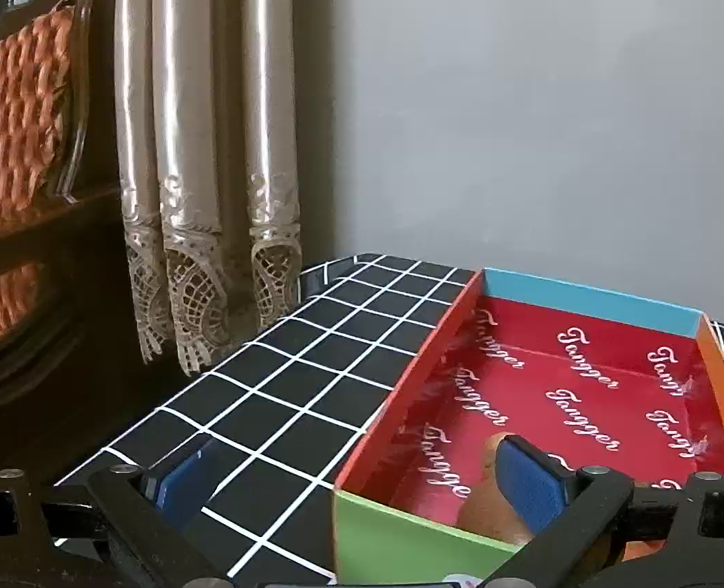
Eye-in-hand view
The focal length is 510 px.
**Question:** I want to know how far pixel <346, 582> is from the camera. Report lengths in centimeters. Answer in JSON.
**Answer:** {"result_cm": 18.4}

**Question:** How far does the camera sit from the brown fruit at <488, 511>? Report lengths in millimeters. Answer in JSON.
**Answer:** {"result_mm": 179}

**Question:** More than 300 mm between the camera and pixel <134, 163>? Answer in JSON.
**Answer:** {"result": true}

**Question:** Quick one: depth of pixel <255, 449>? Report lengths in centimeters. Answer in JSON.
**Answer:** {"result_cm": 26.8}

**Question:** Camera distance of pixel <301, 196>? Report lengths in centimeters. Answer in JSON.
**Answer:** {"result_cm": 65.3}

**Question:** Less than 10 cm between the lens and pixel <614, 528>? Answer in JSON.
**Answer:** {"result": true}

